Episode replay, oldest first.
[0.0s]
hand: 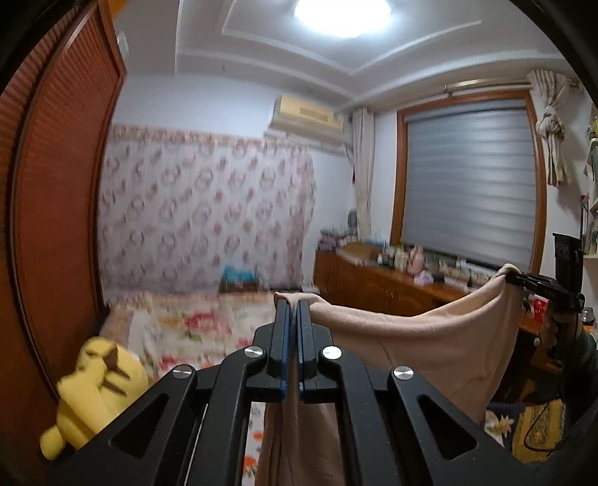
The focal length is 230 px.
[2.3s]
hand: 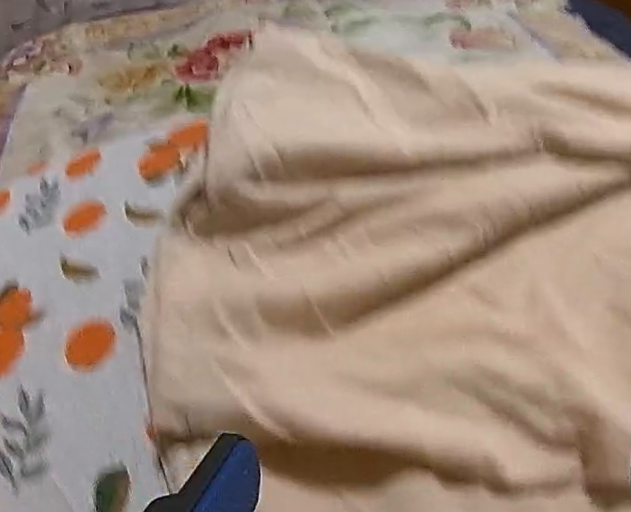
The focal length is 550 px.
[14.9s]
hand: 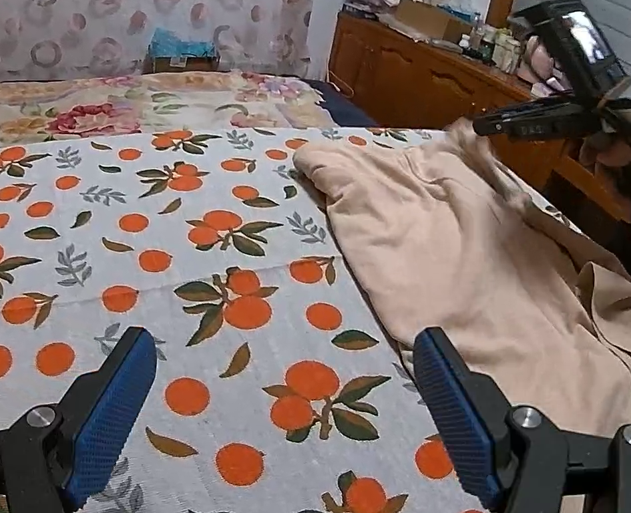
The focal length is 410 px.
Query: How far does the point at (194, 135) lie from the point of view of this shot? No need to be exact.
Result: 0.4 m
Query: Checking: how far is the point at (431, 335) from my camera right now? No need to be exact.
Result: 0.1 m
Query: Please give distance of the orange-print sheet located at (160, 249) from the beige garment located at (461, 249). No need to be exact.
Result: 0.2 m
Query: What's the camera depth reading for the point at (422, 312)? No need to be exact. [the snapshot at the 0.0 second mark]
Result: 1.4 m
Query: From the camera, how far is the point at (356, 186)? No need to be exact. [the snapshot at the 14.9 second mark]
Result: 0.3 m
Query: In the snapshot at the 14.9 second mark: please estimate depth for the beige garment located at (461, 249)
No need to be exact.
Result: 0.3 m
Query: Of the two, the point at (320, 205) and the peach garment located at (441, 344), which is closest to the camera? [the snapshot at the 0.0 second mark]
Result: the peach garment located at (441, 344)
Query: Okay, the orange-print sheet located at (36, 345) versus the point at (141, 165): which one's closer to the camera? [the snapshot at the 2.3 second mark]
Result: the orange-print sheet located at (36, 345)
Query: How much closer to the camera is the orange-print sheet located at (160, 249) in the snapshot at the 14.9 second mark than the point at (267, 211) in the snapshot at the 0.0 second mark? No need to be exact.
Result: 2.0 m
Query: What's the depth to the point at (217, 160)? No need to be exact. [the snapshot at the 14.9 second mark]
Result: 0.3 m
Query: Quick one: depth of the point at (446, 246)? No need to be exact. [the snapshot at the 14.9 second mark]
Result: 0.3 m
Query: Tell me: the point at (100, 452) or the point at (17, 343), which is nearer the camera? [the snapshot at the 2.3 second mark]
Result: the point at (100, 452)
